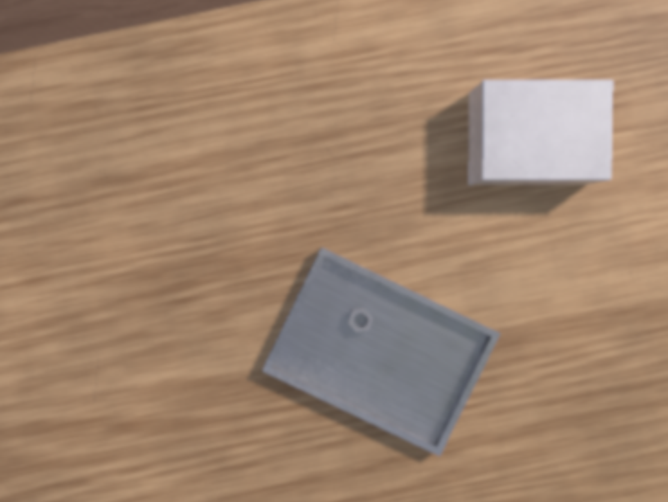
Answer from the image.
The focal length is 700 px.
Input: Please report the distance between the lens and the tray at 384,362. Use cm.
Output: Maybe 41.6 cm.
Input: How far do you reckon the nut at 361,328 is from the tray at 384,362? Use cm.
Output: Around 2.6 cm, point to point.
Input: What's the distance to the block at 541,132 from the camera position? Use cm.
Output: Depth: 39.1 cm.
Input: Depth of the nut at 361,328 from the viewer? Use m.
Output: The nut at 361,328 sits about 0.408 m away.
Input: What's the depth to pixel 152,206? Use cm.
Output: The depth is 41.0 cm.
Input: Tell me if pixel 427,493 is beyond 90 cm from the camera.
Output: No
